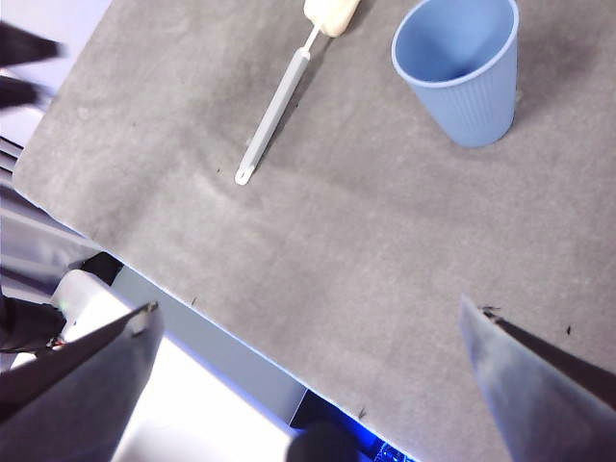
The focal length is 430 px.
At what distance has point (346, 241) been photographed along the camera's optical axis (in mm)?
400

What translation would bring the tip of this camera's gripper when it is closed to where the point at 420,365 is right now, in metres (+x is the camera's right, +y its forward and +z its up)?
(0.079, 0.211, -0.075)

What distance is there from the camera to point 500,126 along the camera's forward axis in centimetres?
34.7

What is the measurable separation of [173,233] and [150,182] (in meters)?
0.096

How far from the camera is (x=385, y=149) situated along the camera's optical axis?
41.2 centimetres

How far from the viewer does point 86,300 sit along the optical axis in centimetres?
53.4

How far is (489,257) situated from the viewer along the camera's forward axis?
1.101 ft

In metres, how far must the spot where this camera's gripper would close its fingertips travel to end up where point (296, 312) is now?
0.281

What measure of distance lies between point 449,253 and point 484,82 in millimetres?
134

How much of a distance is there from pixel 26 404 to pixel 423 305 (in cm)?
31.3

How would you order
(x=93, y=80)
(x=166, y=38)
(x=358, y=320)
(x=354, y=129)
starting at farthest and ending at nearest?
1. (x=93, y=80)
2. (x=166, y=38)
3. (x=354, y=129)
4. (x=358, y=320)

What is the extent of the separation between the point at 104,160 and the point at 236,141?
0.241 m

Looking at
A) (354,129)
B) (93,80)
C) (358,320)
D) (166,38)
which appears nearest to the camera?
(358,320)

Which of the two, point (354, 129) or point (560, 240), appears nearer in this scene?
point (560, 240)

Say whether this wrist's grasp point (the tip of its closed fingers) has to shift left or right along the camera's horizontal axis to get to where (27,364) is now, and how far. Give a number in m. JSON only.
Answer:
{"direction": "left", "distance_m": 0.051}

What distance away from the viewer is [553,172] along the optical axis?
0.334 metres

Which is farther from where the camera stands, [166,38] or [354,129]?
[166,38]

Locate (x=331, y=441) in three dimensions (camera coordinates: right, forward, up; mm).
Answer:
(11, 315, -153)

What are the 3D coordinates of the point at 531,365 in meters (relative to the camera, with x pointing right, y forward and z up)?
(0.041, 0.082, -0.026)

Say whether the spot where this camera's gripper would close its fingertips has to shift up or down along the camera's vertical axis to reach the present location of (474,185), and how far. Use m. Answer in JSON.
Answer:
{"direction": "up", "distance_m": 0.066}

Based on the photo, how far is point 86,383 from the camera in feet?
0.256

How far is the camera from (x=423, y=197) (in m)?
0.378

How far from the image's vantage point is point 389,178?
15.76 inches

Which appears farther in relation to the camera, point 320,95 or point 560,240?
point 320,95

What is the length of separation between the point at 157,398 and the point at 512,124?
0.420 meters

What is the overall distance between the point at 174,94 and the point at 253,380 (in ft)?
1.938

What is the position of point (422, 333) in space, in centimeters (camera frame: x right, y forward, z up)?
(8.3, 34.1, -8.2)
